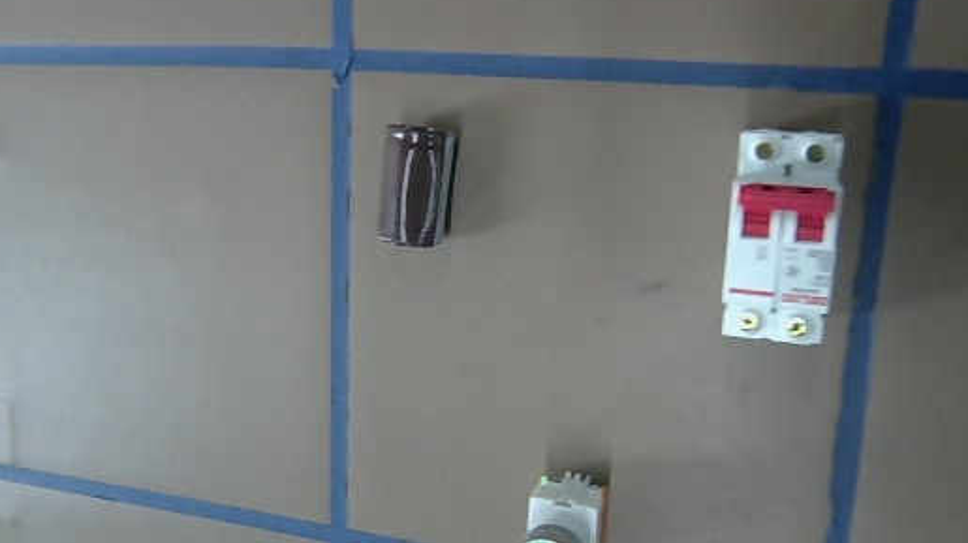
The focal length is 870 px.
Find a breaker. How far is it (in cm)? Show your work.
Location: (786, 198)
Edges: (771, 339), (793, 134)
Size in the image = sqrt((793 - 771)^2 + (339 - 134)^2) = 206 px
True size: about 7.5 cm
Distance = focal length * true size / size in the image = 870 * 7.5 / 206 = 31.7 cm
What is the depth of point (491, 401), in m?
0.41
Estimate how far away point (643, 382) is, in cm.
39.1
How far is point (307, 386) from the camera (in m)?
0.44
